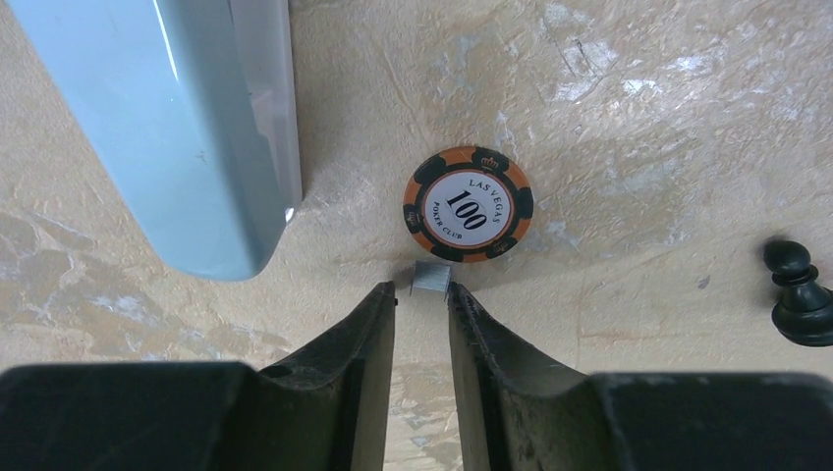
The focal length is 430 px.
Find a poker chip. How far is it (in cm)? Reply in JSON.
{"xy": [467, 205], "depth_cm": 13.1}
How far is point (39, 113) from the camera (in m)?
0.127
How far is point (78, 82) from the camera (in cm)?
7.2
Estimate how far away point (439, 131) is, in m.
0.121
